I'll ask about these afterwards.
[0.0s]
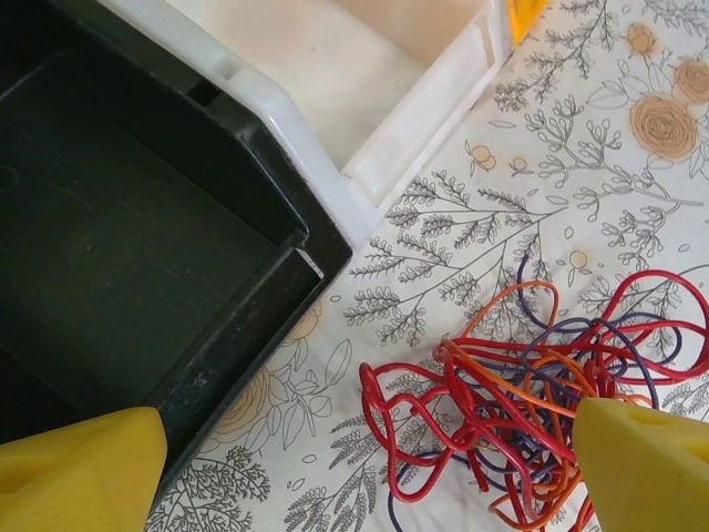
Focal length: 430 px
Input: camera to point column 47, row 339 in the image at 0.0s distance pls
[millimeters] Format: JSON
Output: {"estimate_mm": 168}
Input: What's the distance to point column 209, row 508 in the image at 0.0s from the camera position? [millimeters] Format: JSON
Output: {"estimate_mm": 163}
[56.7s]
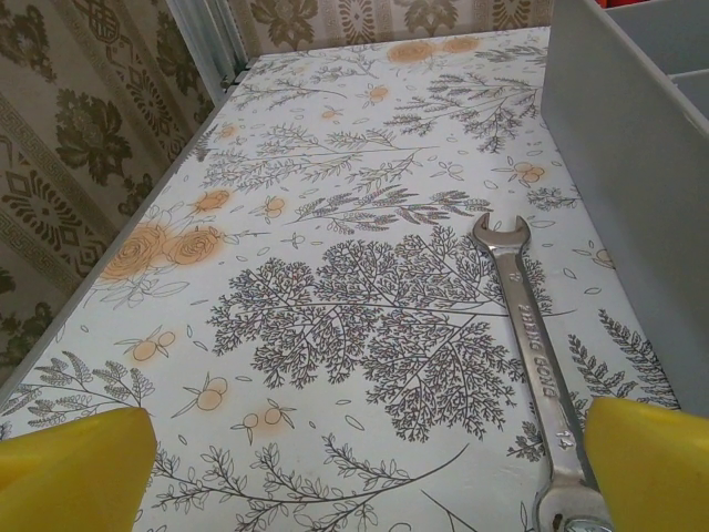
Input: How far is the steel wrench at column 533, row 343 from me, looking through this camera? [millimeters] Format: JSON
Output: {"estimate_mm": 168}
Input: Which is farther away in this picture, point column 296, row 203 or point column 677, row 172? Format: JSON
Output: {"estimate": "point column 296, row 203"}
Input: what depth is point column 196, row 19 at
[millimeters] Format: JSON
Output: {"estimate_mm": 416}
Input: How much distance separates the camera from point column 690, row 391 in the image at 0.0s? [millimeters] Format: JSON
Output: {"estimate_mm": 197}
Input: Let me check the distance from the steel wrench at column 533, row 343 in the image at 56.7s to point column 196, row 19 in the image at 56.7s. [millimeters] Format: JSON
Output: {"estimate_mm": 431}
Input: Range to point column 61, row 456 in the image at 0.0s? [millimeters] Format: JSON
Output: {"estimate_mm": 71}
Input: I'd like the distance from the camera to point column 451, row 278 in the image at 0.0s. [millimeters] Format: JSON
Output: {"estimate_mm": 197}
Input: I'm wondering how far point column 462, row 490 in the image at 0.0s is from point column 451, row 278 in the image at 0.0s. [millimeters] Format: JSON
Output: {"estimate_mm": 89}
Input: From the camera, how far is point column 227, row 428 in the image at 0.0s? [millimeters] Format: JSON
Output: {"estimate_mm": 171}
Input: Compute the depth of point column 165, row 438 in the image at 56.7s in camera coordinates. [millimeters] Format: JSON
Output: {"estimate_mm": 172}
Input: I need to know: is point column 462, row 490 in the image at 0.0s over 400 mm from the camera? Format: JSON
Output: {"estimate": false}
